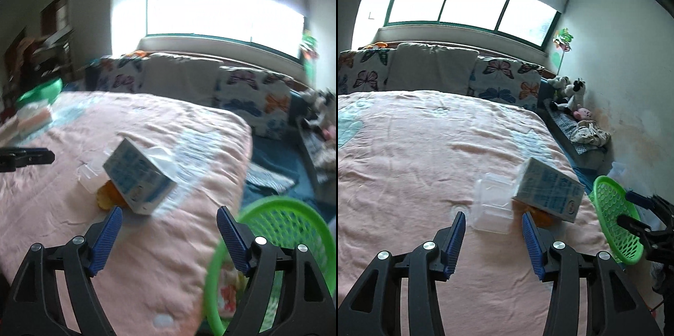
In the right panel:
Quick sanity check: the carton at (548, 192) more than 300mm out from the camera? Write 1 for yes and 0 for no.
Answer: 0
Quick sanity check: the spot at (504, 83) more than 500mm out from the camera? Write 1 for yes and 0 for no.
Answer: 1
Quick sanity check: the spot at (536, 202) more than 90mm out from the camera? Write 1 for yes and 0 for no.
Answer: 1
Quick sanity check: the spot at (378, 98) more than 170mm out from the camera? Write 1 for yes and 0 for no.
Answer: 1
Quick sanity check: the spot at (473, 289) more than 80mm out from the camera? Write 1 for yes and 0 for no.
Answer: 1
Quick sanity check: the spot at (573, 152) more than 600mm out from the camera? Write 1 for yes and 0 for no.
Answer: 1
